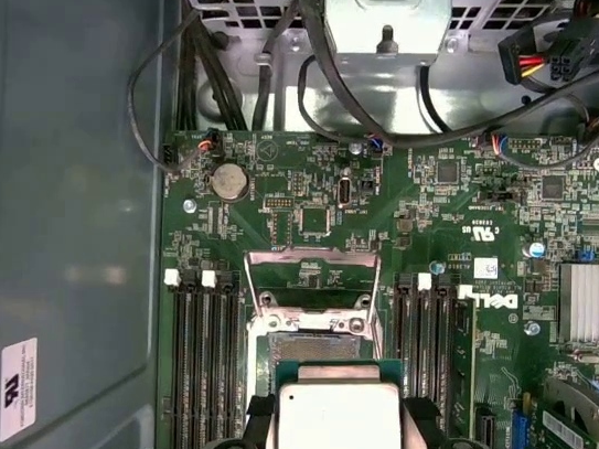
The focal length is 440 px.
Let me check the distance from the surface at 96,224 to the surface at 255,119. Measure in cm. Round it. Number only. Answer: 12
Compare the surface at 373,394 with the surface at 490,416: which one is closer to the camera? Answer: surface at 373,394
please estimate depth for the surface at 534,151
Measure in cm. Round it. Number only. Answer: 24
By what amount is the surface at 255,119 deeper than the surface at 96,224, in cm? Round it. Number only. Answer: 7
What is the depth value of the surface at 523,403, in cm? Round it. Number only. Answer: 23
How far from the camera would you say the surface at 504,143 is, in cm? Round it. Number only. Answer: 23
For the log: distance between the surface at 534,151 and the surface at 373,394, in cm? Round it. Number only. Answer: 17
